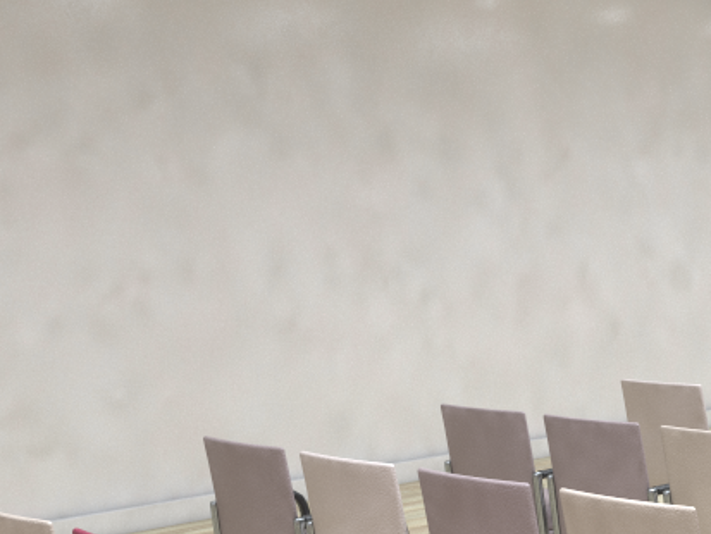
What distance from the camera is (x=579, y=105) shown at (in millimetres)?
10994

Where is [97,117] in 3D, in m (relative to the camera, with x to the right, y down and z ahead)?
(-1.39, -0.80, 8.20)

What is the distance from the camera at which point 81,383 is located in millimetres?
8152

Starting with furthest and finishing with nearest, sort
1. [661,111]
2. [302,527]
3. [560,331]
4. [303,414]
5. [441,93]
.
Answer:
[661,111]
[560,331]
[441,93]
[303,414]
[302,527]

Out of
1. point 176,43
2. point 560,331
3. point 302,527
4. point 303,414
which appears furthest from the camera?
point 560,331

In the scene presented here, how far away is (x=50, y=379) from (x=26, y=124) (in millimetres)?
1340

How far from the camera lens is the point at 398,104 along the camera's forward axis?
9.75m

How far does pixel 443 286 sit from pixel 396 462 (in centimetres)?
119

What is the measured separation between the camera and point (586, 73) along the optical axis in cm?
1105

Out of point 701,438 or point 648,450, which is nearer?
point 701,438

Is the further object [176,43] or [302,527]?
[176,43]

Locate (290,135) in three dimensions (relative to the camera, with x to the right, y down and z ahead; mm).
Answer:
(-393, -792, 9137)

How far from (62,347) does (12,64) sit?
1503 millimetres

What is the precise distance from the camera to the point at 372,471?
15.8 ft

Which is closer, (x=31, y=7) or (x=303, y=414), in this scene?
(x=31, y=7)

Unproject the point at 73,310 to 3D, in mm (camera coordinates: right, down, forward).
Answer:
(-1500, 232, 8109)

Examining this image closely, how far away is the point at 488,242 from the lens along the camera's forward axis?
10335 mm

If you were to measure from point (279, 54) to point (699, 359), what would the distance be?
4.74 meters

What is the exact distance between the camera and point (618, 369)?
1131 cm

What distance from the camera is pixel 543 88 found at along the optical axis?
10.7 metres

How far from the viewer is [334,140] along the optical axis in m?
9.38

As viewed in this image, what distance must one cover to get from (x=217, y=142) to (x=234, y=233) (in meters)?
0.54

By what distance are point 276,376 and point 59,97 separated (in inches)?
85.0
